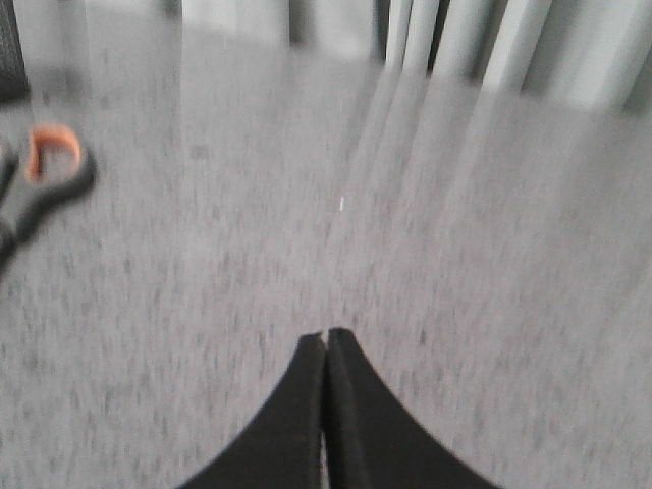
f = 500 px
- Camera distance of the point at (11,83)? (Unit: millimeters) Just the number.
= 339
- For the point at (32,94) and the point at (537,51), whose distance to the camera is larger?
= point at (537,51)
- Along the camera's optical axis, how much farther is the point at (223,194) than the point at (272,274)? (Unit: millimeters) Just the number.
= 54
